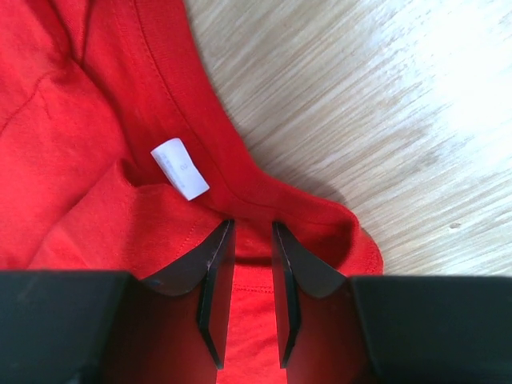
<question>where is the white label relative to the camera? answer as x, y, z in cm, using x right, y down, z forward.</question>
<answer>(-3.6, -1.5, 13.0)</answer>
